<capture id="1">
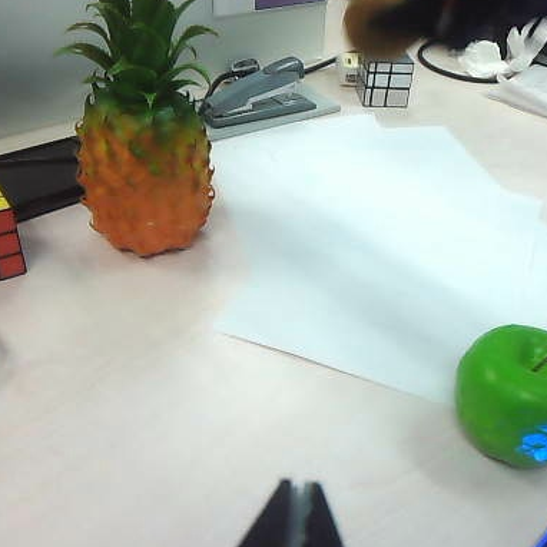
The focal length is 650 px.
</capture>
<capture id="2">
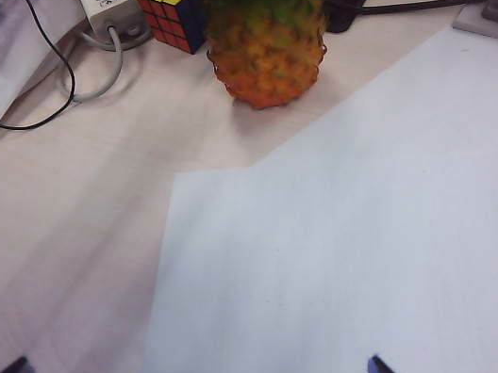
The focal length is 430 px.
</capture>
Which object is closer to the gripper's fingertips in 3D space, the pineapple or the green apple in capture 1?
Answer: green apple
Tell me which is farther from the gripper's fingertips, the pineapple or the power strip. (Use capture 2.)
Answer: power strip
